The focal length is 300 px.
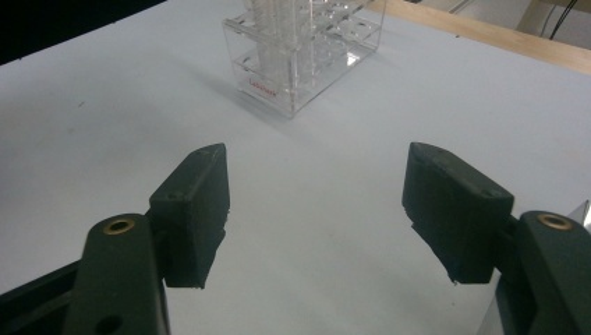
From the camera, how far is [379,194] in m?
0.234

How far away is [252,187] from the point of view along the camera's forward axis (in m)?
0.242

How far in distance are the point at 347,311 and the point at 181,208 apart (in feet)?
0.484

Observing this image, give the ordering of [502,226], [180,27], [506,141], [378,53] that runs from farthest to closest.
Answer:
[180,27], [378,53], [506,141], [502,226]

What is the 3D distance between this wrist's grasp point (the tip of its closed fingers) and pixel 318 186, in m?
0.129

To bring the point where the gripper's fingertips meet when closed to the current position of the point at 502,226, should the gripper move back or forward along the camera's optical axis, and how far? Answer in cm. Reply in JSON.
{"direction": "back", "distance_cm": 4.0}

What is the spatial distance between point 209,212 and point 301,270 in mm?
131

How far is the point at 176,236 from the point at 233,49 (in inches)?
9.88

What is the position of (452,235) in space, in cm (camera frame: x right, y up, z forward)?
(4.2, -1.8, 8.0)

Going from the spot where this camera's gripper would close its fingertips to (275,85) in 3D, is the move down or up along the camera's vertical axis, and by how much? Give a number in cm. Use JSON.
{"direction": "up", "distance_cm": 8.1}

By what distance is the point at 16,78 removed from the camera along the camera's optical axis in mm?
351

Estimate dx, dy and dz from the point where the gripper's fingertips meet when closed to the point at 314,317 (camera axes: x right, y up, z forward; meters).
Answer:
(0.003, -0.083, 0.068)

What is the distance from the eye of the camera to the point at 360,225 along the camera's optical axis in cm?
21.8

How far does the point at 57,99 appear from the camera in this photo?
0.324 metres

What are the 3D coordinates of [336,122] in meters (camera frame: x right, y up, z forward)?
(0.039, 0.043, 0.287)

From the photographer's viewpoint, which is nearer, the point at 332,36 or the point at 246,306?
the point at 246,306

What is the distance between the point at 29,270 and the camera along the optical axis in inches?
8.07

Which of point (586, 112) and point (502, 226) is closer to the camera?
point (502, 226)

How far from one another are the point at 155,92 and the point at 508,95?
1.198 feet

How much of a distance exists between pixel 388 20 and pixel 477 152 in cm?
24.3

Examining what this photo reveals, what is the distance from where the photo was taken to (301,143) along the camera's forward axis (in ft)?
0.889

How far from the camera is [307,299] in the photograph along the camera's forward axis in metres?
0.187

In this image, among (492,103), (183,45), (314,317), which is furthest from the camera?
(183,45)

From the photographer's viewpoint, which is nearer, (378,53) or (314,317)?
(314,317)

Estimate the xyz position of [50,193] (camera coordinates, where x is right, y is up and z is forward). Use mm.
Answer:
(-200, -21, 246)

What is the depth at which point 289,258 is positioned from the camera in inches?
8.03

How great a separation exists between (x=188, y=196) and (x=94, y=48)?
430mm
